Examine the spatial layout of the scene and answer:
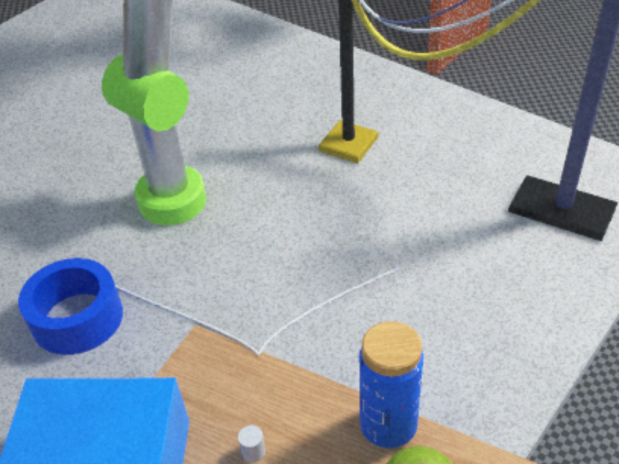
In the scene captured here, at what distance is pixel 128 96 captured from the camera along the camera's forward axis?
3.063ft

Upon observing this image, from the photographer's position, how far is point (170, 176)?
1027 millimetres

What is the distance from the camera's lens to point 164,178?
1.02 m

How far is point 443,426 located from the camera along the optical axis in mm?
822

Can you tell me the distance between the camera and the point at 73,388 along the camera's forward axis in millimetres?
783

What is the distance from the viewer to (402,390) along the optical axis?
730 millimetres

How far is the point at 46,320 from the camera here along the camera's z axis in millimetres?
893

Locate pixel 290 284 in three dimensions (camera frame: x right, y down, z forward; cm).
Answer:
(-2.3, 6.5, 97.6)

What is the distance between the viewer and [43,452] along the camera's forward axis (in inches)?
28.89
